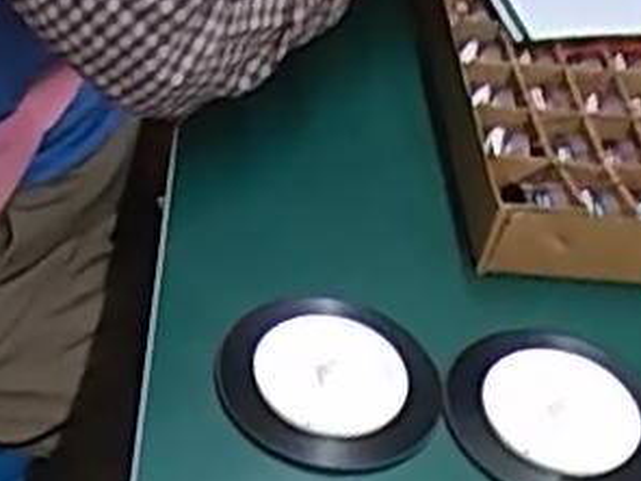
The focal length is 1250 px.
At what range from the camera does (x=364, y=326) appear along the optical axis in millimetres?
596

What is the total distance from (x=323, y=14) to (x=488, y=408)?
0.226m

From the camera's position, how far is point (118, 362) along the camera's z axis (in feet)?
2.655

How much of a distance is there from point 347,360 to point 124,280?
0.860 feet

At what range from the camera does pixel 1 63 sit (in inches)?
28.62

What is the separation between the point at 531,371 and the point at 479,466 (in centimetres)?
6.0

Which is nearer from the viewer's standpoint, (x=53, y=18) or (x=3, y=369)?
(x=53, y=18)

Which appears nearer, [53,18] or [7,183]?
[53,18]

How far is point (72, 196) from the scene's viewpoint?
814mm

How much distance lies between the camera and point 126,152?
83.9 centimetres

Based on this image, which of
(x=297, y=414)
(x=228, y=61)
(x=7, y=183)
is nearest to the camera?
(x=297, y=414)

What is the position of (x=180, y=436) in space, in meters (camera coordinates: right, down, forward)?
(-0.061, 0.085, 0.539)

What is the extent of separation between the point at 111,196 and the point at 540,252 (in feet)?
1.017

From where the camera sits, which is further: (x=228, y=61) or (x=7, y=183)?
(x=7, y=183)

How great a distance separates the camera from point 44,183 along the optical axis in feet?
2.637

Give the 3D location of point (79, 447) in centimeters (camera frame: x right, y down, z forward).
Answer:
(-18.0, 15.5, 91.4)

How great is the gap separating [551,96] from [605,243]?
10.6 cm

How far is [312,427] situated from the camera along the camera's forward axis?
56.1 cm

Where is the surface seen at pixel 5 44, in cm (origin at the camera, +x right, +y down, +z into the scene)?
(-18.3, -11.5, 71.4)

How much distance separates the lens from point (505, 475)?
1.866ft

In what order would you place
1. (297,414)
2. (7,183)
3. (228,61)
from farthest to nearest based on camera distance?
(7,183) > (228,61) > (297,414)

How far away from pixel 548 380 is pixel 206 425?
0.536 ft

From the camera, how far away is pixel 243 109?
680 mm
